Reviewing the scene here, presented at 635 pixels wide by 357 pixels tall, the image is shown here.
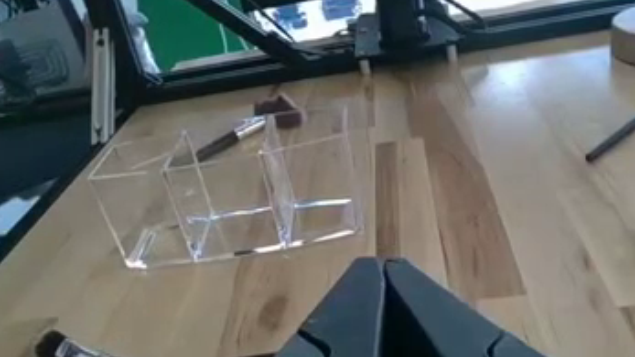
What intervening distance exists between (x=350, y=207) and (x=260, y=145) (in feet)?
0.564

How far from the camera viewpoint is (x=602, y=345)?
0.295 meters

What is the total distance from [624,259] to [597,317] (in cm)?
5.5

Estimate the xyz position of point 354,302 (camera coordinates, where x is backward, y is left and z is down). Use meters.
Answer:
(-0.083, -0.005, 0.017)

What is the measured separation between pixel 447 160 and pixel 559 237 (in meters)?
0.138

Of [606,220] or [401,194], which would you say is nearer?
[606,220]

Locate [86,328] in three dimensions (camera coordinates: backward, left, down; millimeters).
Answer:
(-396, 153, 100)

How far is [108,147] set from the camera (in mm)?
681

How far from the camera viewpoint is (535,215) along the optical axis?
404mm

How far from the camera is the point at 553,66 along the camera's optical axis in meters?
0.632

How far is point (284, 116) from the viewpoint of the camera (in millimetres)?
643

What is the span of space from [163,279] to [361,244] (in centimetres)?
14.4

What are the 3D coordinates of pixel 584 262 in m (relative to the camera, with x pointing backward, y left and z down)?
(-0.351, -0.161, 0.051)

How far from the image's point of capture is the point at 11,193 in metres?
0.630

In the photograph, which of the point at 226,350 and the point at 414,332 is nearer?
the point at 414,332

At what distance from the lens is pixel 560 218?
15.49 inches

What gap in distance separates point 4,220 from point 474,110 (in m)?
0.457

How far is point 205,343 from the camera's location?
35.9cm

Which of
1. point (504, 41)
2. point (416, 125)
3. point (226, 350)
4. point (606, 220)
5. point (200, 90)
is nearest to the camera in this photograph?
point (226, 350)

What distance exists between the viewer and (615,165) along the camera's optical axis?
17.24 inches

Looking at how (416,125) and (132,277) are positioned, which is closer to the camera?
(132,277)

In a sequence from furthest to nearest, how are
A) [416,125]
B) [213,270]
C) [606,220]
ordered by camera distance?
[416,125], [213,270], [606,220]

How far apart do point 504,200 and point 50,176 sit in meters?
0.482
